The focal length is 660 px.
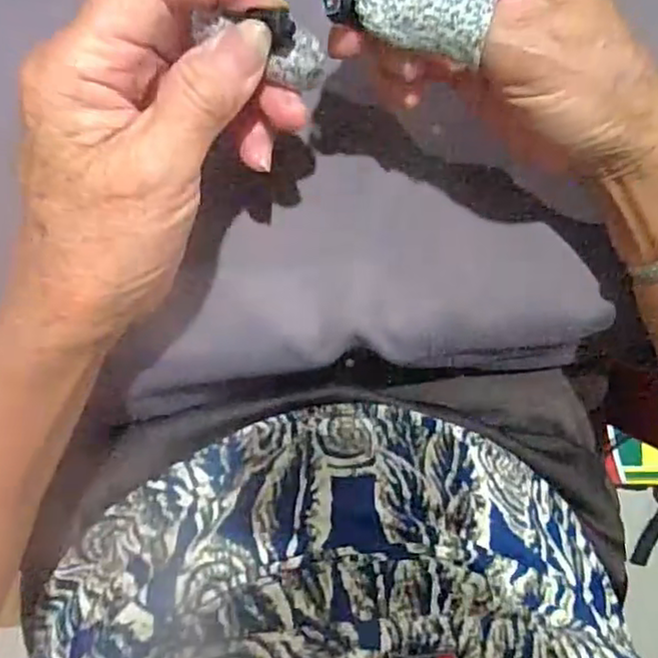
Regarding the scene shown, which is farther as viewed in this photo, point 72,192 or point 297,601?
point 297,601

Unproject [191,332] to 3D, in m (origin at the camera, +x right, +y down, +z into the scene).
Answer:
(-0.061, 0.002, 0.312)

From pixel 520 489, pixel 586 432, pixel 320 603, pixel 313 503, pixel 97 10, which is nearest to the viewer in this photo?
pixel 97 10

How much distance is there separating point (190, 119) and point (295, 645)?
182 millimetres

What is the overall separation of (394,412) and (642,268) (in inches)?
6.23

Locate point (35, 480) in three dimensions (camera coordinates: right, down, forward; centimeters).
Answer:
(-11.1, 5.8, 27.0)

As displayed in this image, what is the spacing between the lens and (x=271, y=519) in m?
0.304

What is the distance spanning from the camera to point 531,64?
0.682 feet

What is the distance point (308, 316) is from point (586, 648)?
0.180 m

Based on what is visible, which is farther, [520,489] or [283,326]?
[520,489]

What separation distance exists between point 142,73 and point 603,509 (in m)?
0.358

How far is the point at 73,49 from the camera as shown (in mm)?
203

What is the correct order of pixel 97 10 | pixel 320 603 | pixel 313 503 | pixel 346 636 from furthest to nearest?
pixel 313 503
pixel 320 603
pixel 346 636
pixel 97 10

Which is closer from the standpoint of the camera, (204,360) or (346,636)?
(346,636)

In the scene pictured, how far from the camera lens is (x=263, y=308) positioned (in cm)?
31.3

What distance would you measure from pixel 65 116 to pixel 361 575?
19.6 centimetres

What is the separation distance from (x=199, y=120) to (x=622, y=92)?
5.52 inches

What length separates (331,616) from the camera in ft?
0.870

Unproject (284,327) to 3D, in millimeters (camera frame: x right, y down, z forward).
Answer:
(-19, 0, 313)

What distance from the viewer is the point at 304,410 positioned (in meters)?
0.376

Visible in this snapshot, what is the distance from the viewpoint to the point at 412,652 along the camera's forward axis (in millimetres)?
236

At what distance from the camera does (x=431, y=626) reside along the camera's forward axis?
0.802ft

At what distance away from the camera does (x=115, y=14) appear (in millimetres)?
204
